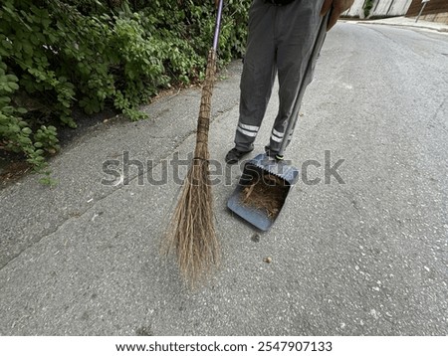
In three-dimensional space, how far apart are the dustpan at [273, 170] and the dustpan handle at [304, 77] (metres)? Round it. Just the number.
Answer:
0.39
